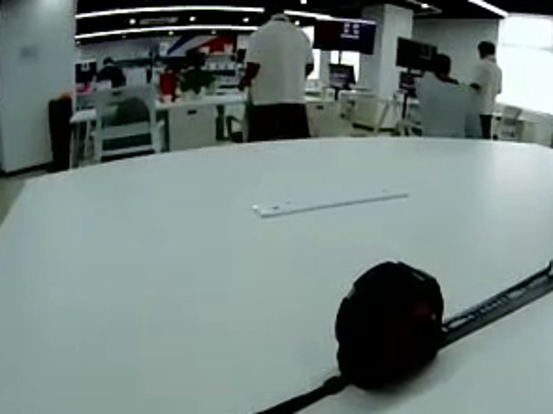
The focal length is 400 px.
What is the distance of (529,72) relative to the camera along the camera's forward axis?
4.820 m

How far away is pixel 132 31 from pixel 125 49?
345 millimetres

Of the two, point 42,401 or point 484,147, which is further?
point 484,147

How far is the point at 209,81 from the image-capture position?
11.775 feet

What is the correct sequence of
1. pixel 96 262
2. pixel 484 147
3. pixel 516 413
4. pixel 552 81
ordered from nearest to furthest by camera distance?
pixel 516 413, pixel 96 262, pixel 484 147, pixel 552 81

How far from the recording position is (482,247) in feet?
1.686

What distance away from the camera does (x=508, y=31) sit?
506.5 centimetres

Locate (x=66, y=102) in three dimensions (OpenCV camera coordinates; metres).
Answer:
(-2.746, -1.411, 4.556)

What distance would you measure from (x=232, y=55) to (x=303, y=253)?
6017mm

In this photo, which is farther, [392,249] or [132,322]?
[392,249]

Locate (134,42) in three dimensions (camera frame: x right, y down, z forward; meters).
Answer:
(-2.553, -2.884, 6.260)

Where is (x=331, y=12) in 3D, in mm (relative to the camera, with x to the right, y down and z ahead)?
(806, -3446, 6401)

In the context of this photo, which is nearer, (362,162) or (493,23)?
(362,162)

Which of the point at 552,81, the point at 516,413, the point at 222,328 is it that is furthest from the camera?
the point at 552,81

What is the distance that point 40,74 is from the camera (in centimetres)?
444.7

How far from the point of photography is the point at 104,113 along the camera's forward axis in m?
2.916

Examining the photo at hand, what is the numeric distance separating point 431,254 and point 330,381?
276mm

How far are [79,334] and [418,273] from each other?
30.9 centimetres

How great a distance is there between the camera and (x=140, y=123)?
2966 millimetres

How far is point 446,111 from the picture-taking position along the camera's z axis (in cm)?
178.0

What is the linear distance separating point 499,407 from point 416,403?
67 mm

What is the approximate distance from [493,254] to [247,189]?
45.0cm

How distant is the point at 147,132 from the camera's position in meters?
2.961
